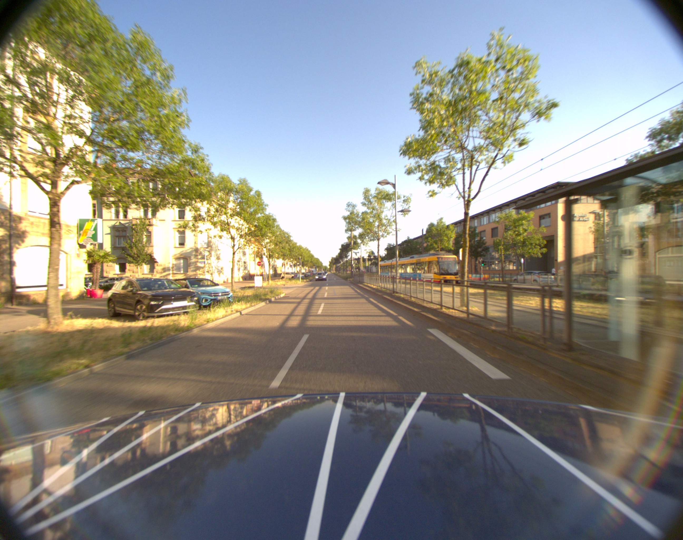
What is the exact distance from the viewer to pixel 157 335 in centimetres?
607

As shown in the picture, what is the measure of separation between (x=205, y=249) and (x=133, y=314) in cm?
2717

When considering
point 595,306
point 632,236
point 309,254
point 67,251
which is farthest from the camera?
point 309,254

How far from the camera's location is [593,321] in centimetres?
747

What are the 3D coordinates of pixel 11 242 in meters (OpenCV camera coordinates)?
(-17.01, -1.57, 12.32)

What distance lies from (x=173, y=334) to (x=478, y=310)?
9.03 m

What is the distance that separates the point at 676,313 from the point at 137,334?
1757 centimetres

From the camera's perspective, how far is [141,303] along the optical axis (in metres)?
8.38

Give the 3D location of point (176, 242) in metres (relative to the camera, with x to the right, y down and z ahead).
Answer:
(-22.33, -3.98, 32.18)

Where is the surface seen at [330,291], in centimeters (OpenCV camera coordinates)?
(-98, 152, 1947)

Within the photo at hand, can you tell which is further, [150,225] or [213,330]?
[150,225]

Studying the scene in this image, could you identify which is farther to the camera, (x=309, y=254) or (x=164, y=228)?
(x=309, y=254)

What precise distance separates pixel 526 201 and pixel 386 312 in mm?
45289

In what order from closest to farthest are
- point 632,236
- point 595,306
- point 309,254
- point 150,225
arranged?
1. point 632,236
2. point 595,306
3. point 150,225
4. point 309,254

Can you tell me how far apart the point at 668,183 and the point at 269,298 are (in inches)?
568

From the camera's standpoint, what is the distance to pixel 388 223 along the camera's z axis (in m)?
19.6

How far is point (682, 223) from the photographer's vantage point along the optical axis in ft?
124

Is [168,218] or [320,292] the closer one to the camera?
[320,292]

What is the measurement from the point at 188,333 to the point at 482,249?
1904 inches

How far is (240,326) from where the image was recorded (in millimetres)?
7823

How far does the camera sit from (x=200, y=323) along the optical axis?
7.57 m

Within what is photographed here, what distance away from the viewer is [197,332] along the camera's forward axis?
666 cm

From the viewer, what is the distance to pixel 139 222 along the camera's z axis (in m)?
27.3
